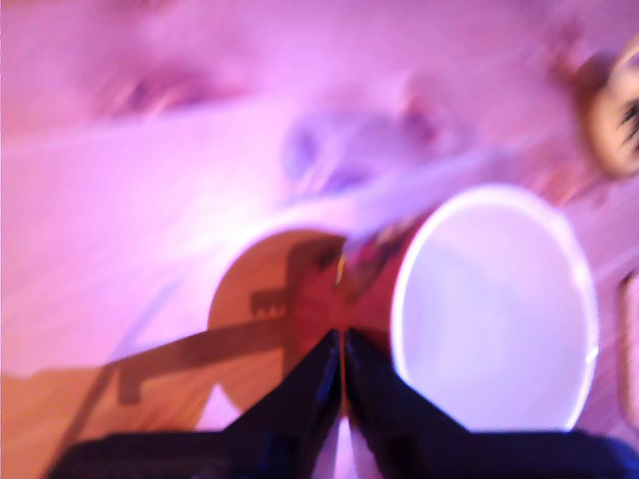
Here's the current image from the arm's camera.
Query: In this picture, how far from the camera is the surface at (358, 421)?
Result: About 101 mm
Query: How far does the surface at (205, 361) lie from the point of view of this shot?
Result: About 179 mm
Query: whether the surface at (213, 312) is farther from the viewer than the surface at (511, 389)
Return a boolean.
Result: True
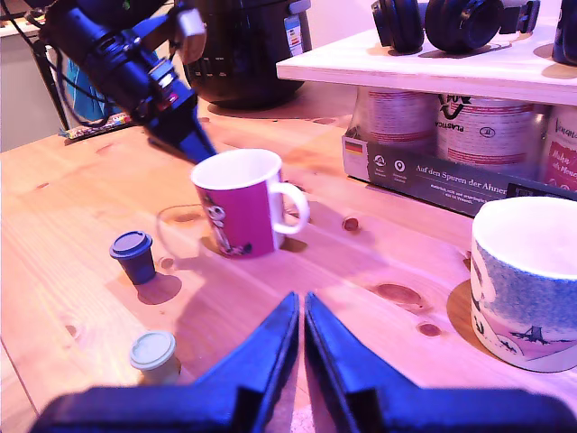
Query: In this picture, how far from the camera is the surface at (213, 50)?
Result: About 739 mm
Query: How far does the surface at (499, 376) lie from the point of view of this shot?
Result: About 265 mm
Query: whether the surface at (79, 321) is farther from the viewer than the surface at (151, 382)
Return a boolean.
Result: True
